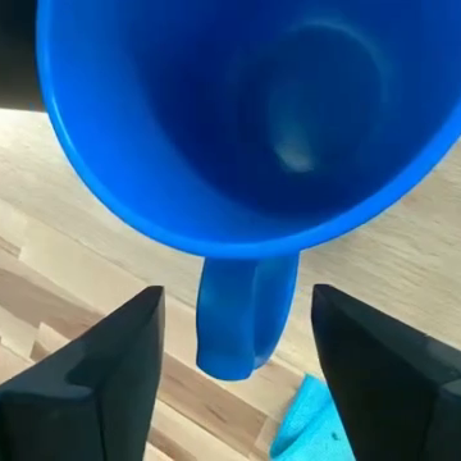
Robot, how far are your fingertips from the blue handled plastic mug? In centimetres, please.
About 7.8 centimetres
